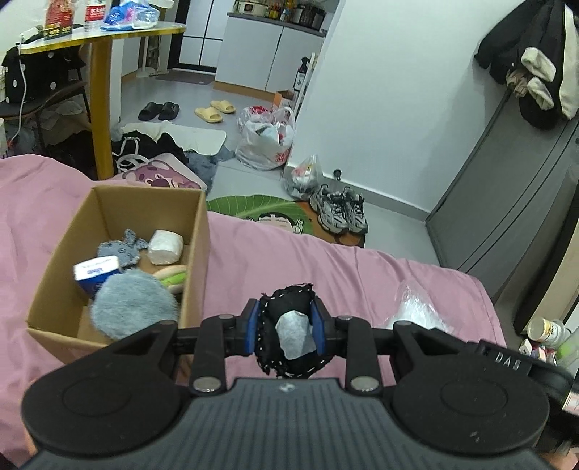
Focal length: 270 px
1. depth of the surface at <143, 221>
32 cm.
2. Say whether the surface at <257, 165> is located less than 60 cm from the camera that shot this. Answer yes or no.
No.
3. For this image, is the surface at <187, 161> less than 70 cm away from the camera? Answer yes or no.
No.
